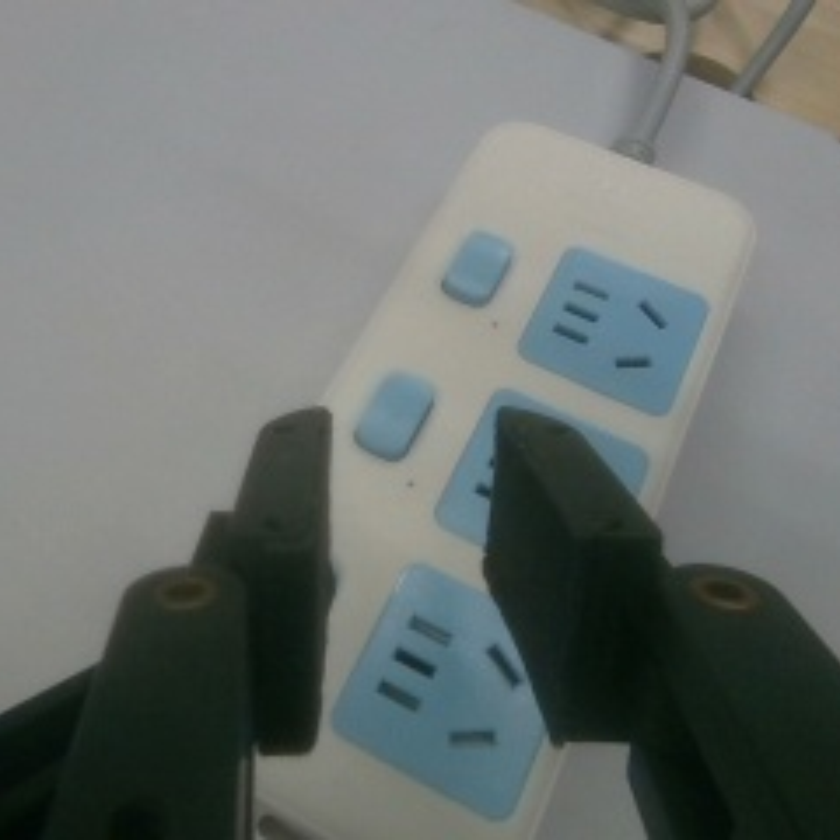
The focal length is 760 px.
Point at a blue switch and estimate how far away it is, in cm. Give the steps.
Position in the image: (390, 418)
Endpoints: (368, 401), (417, 428)
Span in pixels = √((417 − 368)² + (428 − 401)²) = 56 px
Actual span ≈ 1.2 cm
Depth = focal length × actual span ÷ span in pixels = 760 × 1.2 ÷ 56 = 16.3 cm
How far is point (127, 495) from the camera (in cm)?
18.4
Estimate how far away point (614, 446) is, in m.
0.16
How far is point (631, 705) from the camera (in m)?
0.07
